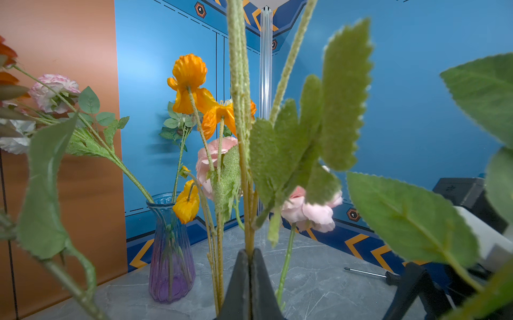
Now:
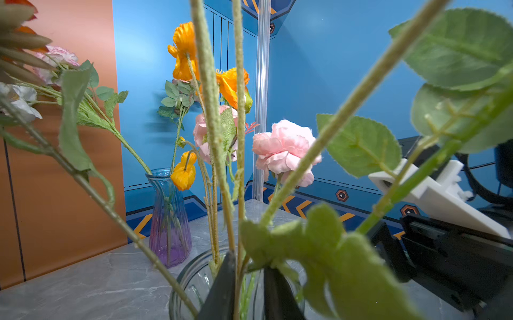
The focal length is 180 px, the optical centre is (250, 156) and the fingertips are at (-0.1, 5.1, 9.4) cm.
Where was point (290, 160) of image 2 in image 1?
[307, 209]
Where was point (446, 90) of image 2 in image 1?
out of view
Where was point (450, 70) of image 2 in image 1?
out of view
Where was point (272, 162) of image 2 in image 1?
[285, 209]
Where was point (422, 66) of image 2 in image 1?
[497, 122]
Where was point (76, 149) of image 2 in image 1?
[49, 224]
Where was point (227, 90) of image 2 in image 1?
[231, 121]
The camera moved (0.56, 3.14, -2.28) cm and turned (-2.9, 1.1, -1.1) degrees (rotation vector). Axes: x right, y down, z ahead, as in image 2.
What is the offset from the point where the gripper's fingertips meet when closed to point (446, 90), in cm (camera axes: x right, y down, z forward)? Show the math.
In image 1: out of view, so can't triangulate
Depth by eye ≈ 9.1 cm
Right of the camera ≈ 9.9 cm
Down from the camera ≈ -3.1 cm
Offset = (right, down, depth) - fingertips = (9.9, -3.1, 9.1) - (-0.1, 5.1, 9.4) = (10.0, -8.2, -0.3) cm
Between the fingers? no
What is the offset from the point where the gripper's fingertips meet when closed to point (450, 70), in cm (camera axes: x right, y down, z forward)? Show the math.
In image 1: out of view, so can't triangulate
Depth by eye ≈ 8.9 cm
Right of the camera ≈ 10.0 cm
Down from the camera ≈ -4.0 cm
Offset = (right, down, depth) - fingertips = (10.0, -4.0, 8.9) - (-0.1, 5.1, 9.4) = (10.1, -9.1, -0.5) cm
Between the fingers? no
